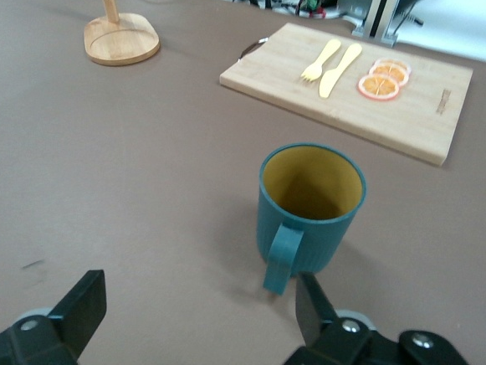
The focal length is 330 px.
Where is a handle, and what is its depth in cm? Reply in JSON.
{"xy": [283, 248], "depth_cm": 23.3}
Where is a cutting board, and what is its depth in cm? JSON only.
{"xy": [414, 124], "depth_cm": 42.2}
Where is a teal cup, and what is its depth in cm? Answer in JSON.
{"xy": [312, 187], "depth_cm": 30.7}
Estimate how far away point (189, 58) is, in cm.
58.5
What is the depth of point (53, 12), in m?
0.751
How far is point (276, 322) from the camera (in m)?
0.271
